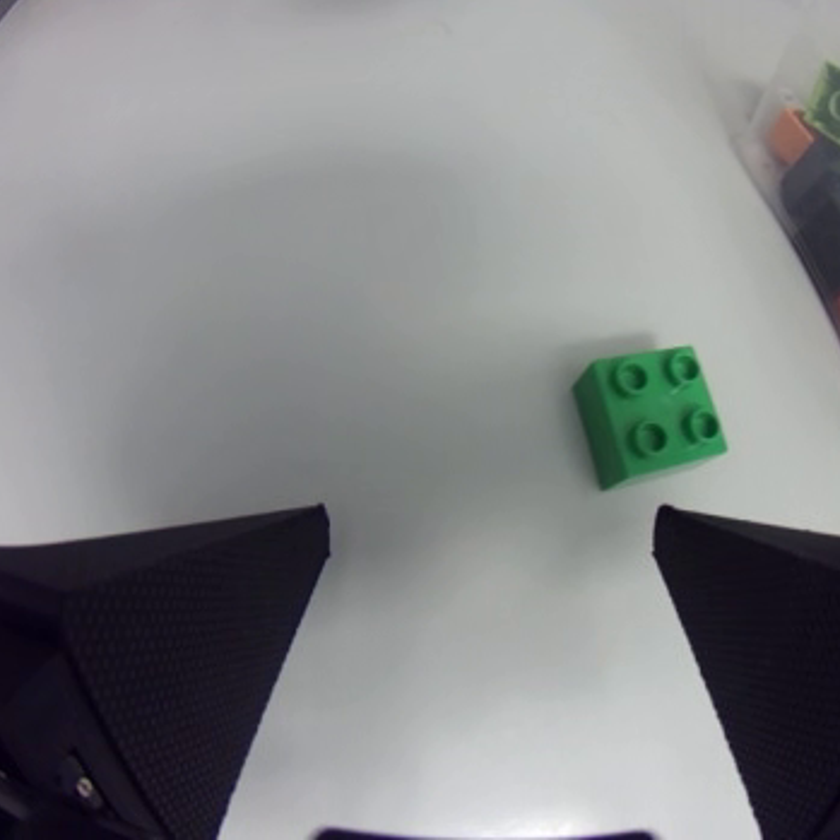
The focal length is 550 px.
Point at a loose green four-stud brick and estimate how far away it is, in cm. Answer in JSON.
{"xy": [653, 417], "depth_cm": 13.6}
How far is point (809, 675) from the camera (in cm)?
5.2
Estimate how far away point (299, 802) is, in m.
0.102
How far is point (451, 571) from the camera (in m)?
0.132
